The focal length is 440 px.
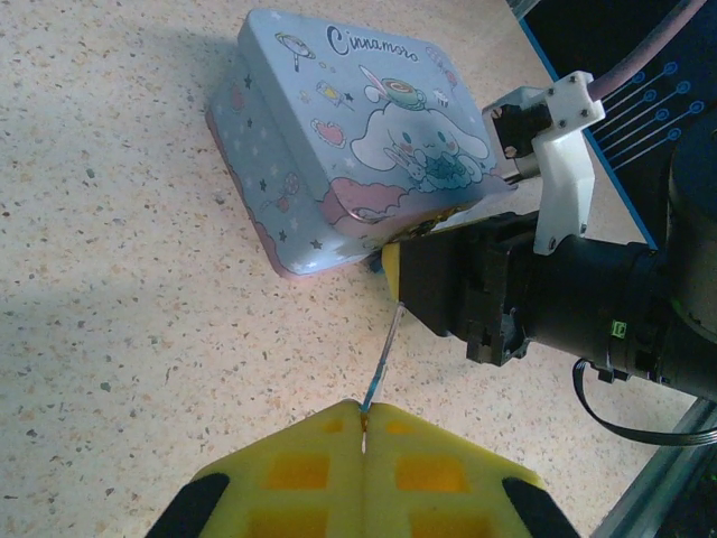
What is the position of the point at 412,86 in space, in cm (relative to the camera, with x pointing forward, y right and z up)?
(27.7, 3.5, 11.6)

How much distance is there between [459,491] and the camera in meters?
0.06

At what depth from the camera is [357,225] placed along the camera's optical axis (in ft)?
0.67

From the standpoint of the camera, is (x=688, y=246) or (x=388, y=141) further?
(x=388, y=141)

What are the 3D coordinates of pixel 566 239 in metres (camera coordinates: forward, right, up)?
(0.199, 0.095, 0.013)

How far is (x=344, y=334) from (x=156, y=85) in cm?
18.6

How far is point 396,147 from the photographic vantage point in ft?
0.78

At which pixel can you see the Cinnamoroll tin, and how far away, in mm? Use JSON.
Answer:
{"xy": [336, 135], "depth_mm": 215}

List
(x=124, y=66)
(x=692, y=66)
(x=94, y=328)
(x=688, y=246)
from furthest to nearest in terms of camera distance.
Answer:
(x=692, y=66) > (x=124, y=66) > (x=94, y=328) > (x=688, y=246)

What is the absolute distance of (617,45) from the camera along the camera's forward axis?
71.3cm

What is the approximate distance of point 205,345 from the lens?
0.21 metres

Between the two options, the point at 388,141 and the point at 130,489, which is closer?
the point at 130,489

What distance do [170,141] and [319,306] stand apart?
0.13m

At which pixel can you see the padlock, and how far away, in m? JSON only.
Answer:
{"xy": [373, 262], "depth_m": 0.297}

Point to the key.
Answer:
(381, 356)

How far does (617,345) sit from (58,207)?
0.25m

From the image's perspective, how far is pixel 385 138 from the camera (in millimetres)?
237

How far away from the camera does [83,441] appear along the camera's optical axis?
0.549 ft

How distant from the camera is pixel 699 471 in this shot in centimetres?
42.9

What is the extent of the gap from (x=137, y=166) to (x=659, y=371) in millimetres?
261
